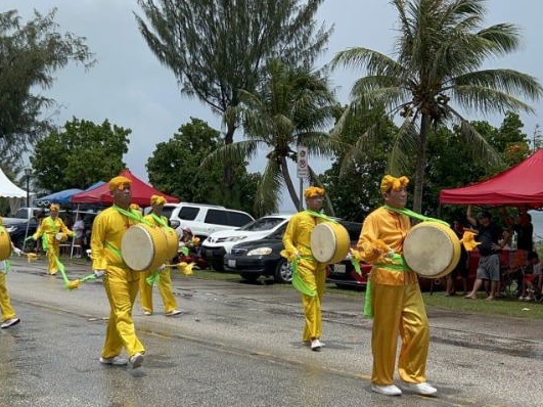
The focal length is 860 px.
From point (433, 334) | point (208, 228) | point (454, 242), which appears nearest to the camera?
point (454, 242)

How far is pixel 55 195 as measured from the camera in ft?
114

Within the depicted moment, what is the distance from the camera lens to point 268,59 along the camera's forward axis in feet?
119

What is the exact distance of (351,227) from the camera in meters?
21.3

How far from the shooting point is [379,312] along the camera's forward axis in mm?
7486

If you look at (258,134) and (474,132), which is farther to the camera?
(258,134)

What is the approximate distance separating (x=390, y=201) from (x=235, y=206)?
27.4m

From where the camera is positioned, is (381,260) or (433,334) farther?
(433,334)

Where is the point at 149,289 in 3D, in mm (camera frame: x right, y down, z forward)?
(-1900, 1349, 13375)

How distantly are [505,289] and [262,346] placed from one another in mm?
10556

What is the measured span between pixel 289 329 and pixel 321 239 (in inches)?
96.2

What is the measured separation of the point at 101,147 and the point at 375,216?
3544cm

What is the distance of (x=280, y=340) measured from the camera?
1087cm

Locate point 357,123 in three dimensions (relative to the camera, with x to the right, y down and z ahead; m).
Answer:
(2.74, -2.56, 27.67)

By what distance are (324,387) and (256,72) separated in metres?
29.8

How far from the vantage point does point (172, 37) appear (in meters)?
36.9

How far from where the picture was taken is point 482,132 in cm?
2761

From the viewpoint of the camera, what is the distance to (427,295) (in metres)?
18.6

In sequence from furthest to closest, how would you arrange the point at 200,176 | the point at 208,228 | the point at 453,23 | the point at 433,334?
the point at 200,176 > the point at 208,228 > the point at 453,23 > the point at 433,334

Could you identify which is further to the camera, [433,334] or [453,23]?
[453,23]

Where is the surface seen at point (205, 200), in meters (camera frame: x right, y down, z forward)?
(-2.75, -0.10, 35.54)

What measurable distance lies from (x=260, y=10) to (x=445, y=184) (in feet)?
42.6

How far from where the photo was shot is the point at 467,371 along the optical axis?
352 inches
